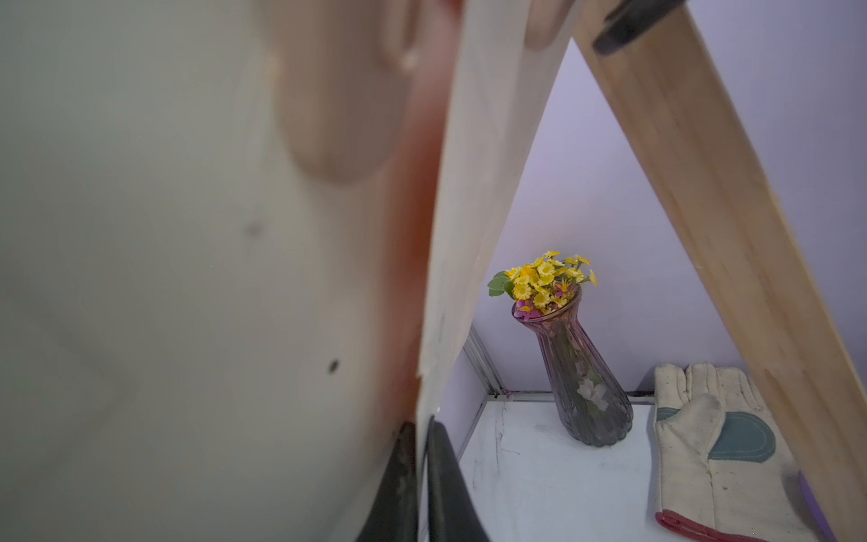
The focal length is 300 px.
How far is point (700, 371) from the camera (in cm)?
44.8
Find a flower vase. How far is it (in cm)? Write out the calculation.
Pixel: (594, 409)
Edges: (549, 381), (601, 357)
Size in pixels = sqrt((601 - 549)**2 + (381 - 357)**2) = 57 px
Actual size ~ 7.9 cm
Depth = focal length * actual size / size in pixels = 300 * 7.9 / 57 = 41.6 cm
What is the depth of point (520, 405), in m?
0.587
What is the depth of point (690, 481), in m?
0.340
